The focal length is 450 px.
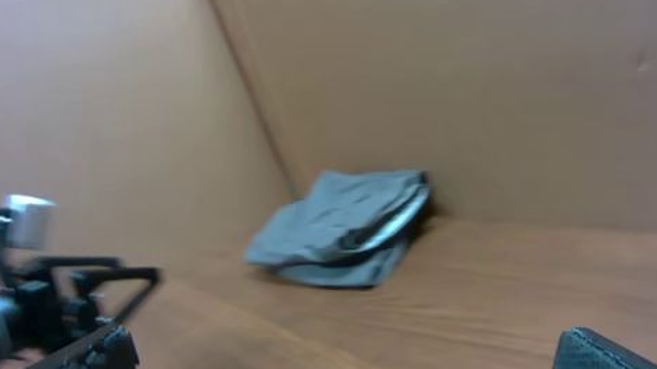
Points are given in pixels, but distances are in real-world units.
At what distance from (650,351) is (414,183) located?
0.43 metres

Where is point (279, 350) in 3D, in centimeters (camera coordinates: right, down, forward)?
(-5.9, 20.4, 55.5)

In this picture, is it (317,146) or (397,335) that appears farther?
(317,146)

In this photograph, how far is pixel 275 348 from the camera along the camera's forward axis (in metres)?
0.56

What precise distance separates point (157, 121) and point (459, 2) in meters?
0.67

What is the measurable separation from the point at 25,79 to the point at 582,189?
37.64 inches

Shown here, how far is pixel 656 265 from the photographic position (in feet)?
1.61

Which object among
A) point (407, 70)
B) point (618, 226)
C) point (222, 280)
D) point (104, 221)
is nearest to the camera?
point (618, 226)

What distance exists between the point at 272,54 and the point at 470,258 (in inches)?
24.88

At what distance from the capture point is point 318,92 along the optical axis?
0.95 m

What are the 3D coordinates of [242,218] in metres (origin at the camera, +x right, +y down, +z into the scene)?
(-0.212, 0.084, 1.124)

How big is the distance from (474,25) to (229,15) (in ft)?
2.10

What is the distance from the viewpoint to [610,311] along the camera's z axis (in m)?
0.44

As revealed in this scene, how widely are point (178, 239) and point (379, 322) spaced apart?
2.033 ft

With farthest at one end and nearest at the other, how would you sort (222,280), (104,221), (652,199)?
(104,221) → (222,280) → (652,199)

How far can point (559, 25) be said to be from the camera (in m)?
0.56

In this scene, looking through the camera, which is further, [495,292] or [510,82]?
[510,82]

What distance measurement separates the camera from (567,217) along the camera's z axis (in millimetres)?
645

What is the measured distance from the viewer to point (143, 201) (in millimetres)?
974

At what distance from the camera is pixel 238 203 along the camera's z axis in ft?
3.67

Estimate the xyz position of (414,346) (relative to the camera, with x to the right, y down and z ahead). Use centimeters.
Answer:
(9.4, 17.6, 48.6)

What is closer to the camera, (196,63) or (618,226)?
(618,226)

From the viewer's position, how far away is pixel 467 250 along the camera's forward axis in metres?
0.67
